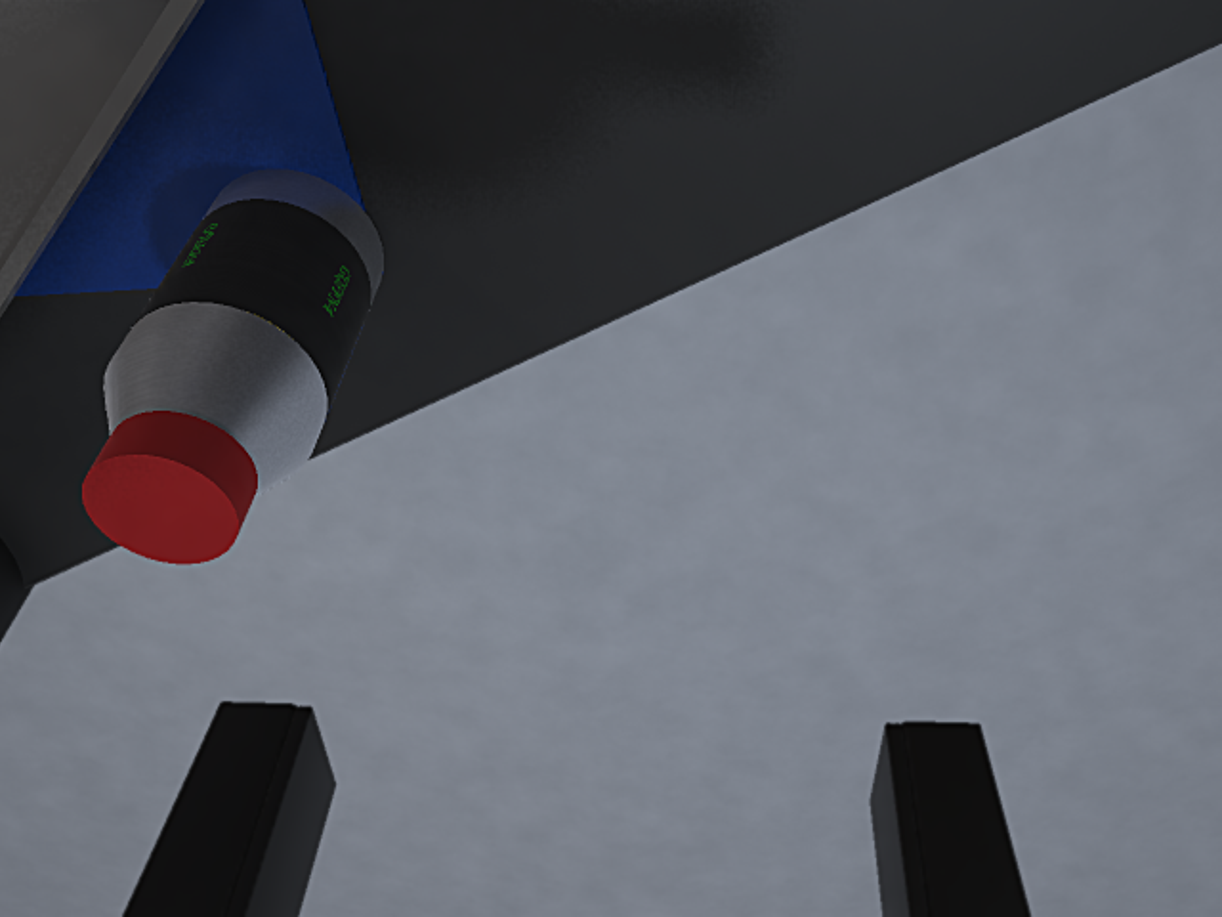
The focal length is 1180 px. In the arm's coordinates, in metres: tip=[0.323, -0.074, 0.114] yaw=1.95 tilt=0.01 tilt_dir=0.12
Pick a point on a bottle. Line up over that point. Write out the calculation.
Bottle: at (231, 365)
Where the gripper would land: (665, 66)
Offset right in the image ≈ -0.084 m
Offset up in the image ≈ -0.032 m
Image right, in the arm's axes = (cos(yaw), sin(yaw)) = (cos(1.95), sin(1.95)) = (-0.370, 0.929)
Image up, in the arm's axes = (-sin(yaw), cos(yaw)) = (-0.929, -0.370)
Move = offset right × image right + offset up × image up = -0.084 × (-0.370, 0.929) + (-0.032) × (-0.929, -0.370) = (0.061, -0.066) m
Target = tip + move = (0.323, -0.074) + (0.061, -0.066) = (0.384, -0.140) m
Distance to move = √(0.061² + (-0.066)²) = 0.090 m
Lined up already (within 0.02 m)? 0.090 ≥ 0.02, so no
